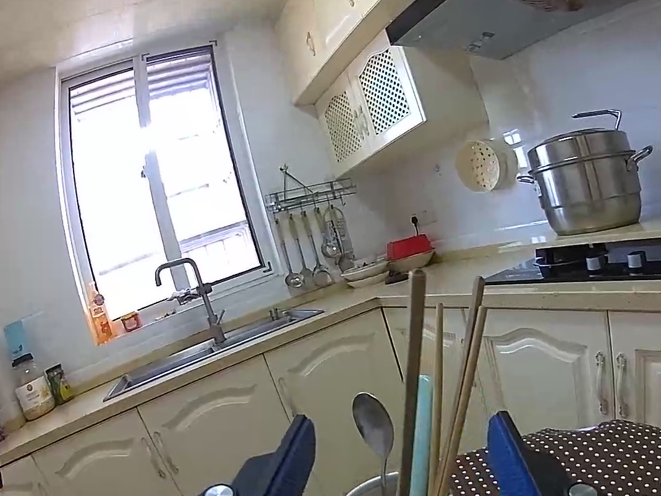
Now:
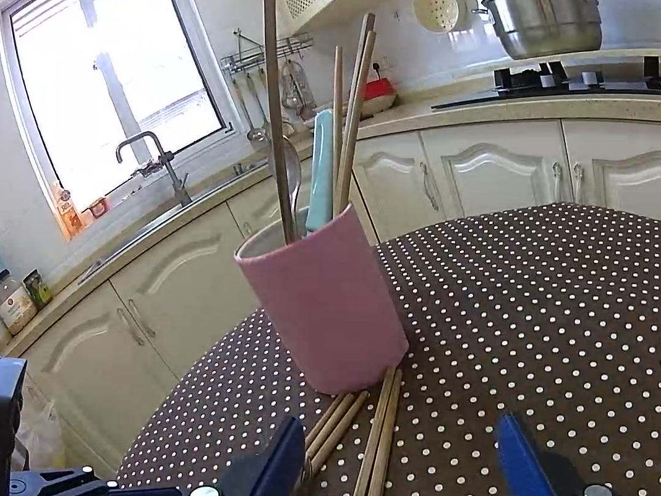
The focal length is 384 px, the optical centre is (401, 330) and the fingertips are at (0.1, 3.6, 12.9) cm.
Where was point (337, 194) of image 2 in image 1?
[433, 491]
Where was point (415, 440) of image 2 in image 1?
out of view
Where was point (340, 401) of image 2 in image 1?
out of view
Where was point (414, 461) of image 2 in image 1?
out of view
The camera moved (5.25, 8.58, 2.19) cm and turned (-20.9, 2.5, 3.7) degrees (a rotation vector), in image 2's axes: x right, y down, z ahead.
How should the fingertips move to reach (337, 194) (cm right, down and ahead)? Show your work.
In image 1: (433, 491)
Lens distortion: too large to triangulate
Estimated depth ≈ 20.4 cm
Right of the camera ≈ -3.6 cm
Down from the camera ≈ -7.7 cm
Offset = (right, down, depth) - fingertips = (-3.6, -7.7, 20.4) - (0.1, 3.6, 12.9) = (-3.7, -11.3, 7.5) cm
Between the fingers? no
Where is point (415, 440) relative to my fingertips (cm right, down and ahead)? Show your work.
In image 1: out of view, so can't triangulate
Estimated depth ≈ 19.3 cm
Right of the camera ≈ 0.7 cm
Down from the camera ≈ 5.7 cm
Offset = (right, down, depth) - fingertips = (0.7, 5.7, 19.3) - (0.1, 3.6, 12.9) = (0.6, 2.1, 6.4) cm
Between the fingers? no
